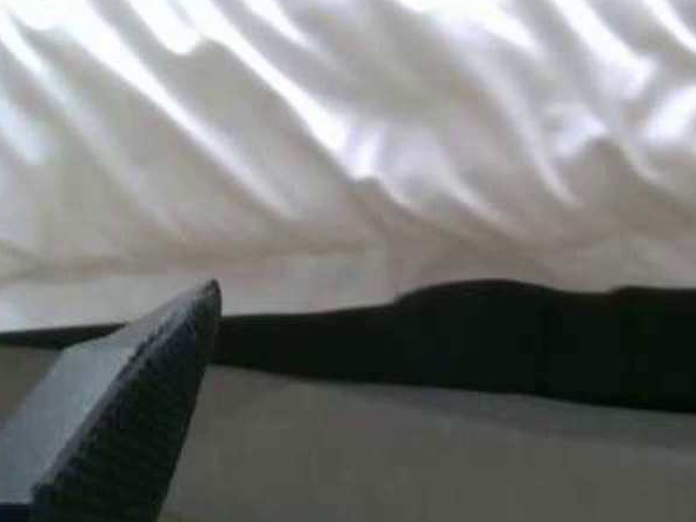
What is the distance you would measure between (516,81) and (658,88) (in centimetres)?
9.8

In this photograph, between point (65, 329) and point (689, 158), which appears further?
point (65, 329)

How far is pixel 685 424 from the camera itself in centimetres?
49.1

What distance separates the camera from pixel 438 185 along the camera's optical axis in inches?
16.61

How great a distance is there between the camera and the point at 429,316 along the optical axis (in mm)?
512

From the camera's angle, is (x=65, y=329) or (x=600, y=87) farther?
(x=65, y=329)

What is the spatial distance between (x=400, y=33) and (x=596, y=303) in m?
0.24

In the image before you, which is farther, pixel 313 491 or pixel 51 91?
pixel 313 491

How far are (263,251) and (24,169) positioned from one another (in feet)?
0.61

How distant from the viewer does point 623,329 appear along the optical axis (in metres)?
0.47

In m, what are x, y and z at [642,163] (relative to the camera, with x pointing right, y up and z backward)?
(0.207, 0.052, -0.378)

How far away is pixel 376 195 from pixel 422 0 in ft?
0.36

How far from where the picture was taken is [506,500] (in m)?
0.55

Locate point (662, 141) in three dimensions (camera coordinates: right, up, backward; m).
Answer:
(0.219, 0.063, -0.373)

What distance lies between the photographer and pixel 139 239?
48.4cm

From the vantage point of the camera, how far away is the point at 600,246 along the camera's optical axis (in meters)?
0.41

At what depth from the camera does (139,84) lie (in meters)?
0.44

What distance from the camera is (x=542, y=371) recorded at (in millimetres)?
508

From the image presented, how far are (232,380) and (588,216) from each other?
366 millimetres

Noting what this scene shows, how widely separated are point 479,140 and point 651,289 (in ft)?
0.60

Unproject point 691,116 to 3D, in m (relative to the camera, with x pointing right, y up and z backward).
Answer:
(0.238, 0.076, -0.368)
